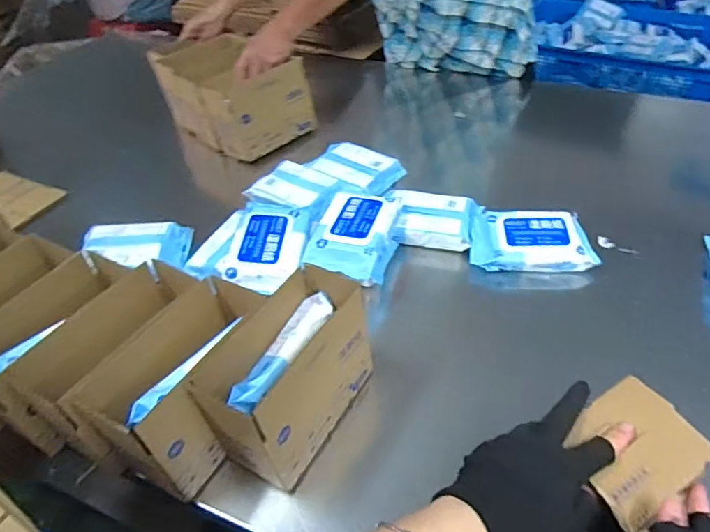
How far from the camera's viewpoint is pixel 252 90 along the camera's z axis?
3.278ft

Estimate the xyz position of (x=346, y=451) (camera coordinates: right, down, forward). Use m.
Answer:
(-0.009, 0.228, 0.653)

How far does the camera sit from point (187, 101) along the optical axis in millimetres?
1023

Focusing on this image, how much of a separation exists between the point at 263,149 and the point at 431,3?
50.3cm

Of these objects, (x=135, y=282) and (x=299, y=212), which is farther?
(x=299, y=212)

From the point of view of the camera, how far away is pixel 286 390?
50.2cm

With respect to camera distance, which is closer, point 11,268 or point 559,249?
point 11,268

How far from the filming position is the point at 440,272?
788 millimetres

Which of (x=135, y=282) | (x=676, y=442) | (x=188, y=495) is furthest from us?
(x=135, y=282)

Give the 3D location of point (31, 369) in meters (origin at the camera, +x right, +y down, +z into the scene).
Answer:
(-0.326, 0.103, 0.547)

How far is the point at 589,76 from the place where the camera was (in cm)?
208.8

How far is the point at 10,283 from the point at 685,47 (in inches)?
102.01

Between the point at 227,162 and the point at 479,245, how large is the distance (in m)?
0.555

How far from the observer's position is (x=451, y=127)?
4.367ft

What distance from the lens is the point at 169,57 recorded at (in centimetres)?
106.4

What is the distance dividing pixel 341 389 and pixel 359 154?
0.517 meters

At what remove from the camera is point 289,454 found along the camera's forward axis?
0.536 m

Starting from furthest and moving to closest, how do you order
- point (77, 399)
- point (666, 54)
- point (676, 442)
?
point (666, 54) > point (77, 399) > point (676, 442)

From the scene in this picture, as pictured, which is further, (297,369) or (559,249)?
(559,249)

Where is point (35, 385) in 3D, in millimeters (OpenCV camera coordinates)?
(-324, 120, 551)

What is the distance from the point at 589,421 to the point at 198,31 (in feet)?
3.683

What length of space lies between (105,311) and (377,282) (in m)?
0.344

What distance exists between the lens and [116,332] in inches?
24.46
